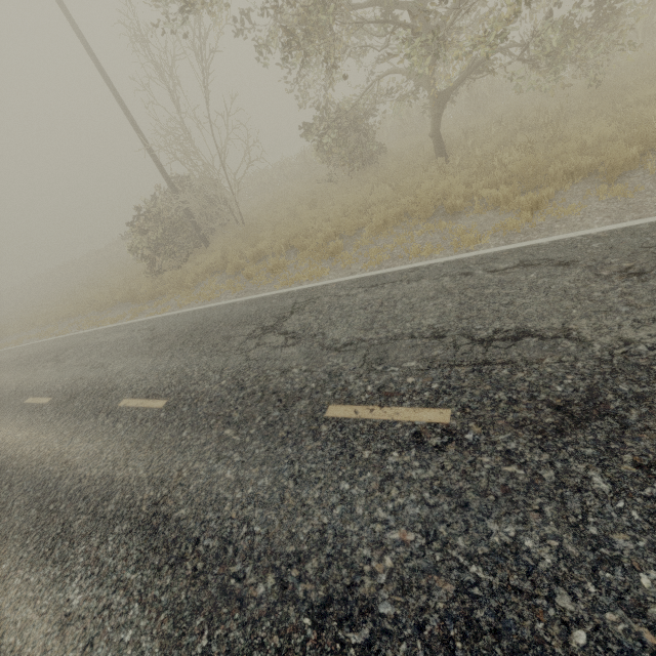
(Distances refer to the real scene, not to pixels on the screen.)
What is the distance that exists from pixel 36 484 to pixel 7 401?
20.6 ft

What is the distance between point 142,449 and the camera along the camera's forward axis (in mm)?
5172

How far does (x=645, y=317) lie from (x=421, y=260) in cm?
381

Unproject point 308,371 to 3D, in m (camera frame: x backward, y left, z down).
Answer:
(-4.99, 0.30, 0.66)

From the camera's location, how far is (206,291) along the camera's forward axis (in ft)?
37.2

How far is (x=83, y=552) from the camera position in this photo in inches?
160

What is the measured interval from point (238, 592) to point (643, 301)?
5022mm

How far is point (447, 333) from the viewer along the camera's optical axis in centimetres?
440

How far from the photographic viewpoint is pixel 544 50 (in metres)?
8.52

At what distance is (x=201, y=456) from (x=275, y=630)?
93.8 inches

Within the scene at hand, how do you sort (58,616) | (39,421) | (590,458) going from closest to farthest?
(590,458) < (58,616) < (39,421)

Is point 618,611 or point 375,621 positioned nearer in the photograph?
point 618,611

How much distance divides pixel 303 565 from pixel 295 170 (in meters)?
24.9

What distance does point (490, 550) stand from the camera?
95.2 inches

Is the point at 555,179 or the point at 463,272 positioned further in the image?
the point at 555,179

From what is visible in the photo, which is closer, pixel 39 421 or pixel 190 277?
pixel 39 421

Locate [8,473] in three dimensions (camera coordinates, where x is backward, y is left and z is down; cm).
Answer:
(-643, 626, 284)

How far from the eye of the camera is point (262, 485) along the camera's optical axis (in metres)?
3.71

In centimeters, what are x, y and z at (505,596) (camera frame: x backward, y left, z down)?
(-220, -119, 180)

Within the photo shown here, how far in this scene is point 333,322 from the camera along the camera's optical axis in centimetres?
586

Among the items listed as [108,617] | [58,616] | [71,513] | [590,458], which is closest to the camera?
[590,458]

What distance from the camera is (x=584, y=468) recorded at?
2.56 meters

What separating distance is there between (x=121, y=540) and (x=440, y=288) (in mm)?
5572
